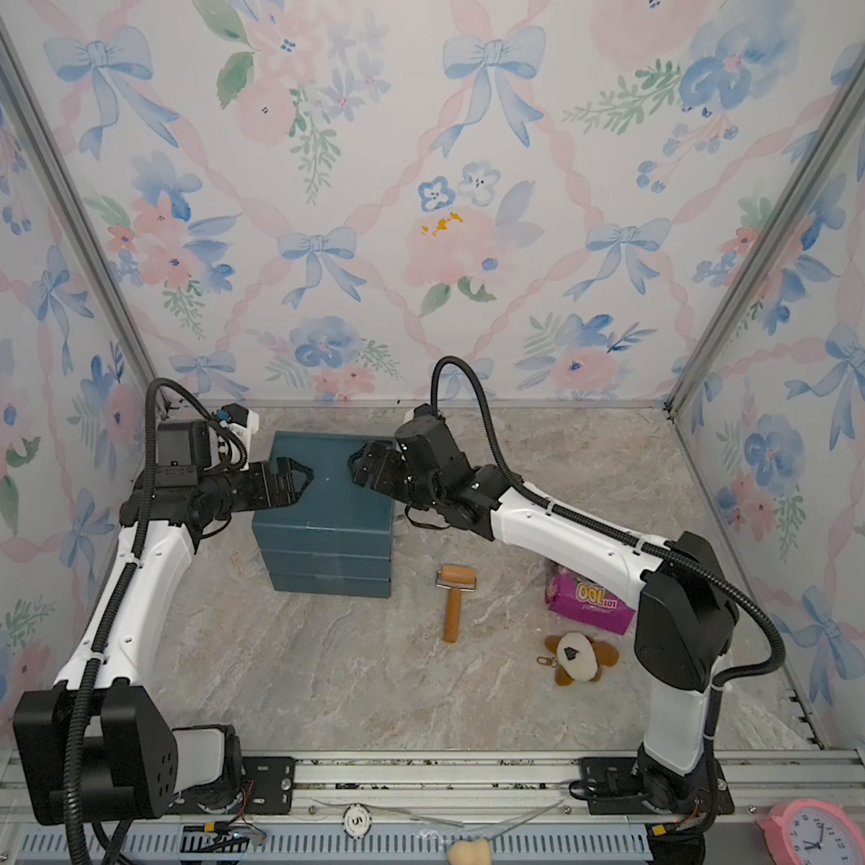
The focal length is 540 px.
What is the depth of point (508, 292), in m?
1.063
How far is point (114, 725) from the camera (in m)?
0.397
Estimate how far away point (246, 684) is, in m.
0.851
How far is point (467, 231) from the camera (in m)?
0.966
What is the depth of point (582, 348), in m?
1.160
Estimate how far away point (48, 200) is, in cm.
86.9
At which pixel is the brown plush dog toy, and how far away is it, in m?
(578, 659), 0.842 m
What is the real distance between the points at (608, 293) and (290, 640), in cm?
88.0
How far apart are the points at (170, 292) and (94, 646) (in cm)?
80.0
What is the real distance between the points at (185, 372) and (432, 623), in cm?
76.2
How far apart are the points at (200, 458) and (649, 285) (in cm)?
90.1
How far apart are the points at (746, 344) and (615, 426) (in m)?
0.288
